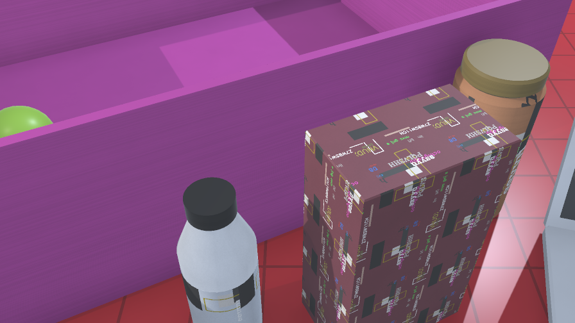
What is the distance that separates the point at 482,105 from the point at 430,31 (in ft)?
0.218

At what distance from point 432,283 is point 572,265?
0.485 ft

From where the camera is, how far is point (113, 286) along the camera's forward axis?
41.7cm

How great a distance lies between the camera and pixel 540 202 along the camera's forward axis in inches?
19.68

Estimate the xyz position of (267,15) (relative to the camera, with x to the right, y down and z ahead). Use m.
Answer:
(-0.028, -0.205, 0.760)

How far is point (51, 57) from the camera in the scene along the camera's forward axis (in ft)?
2.242

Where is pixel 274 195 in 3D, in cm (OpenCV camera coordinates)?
(-1.0, 2.8, 43.8)

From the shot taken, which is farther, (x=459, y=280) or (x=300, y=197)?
(x=300, y=197)

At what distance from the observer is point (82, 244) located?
0.376m

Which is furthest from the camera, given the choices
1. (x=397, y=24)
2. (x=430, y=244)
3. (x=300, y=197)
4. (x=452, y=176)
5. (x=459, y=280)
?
(x=397, y=24)

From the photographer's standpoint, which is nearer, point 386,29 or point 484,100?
point 484,100

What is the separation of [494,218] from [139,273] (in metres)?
0.308

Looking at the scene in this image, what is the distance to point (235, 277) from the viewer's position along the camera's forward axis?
0.325 m

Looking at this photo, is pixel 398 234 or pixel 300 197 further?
pixel 300 197

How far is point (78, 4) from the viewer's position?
0.664 metres

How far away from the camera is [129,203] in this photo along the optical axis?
37.2 cm

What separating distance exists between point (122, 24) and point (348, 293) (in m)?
0.524

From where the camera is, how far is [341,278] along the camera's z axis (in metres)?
0.327

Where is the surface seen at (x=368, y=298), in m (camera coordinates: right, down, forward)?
(0.049, 0.084, 0.332)

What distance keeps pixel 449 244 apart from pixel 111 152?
0.716ft

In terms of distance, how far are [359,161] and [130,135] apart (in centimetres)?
14.6

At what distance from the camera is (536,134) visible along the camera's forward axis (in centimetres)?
57.0

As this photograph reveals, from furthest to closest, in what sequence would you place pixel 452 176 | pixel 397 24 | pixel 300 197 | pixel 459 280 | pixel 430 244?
pixel 397 24, pixel 300 197, pixel 459 280, pixel 430 244, pixel 452 176
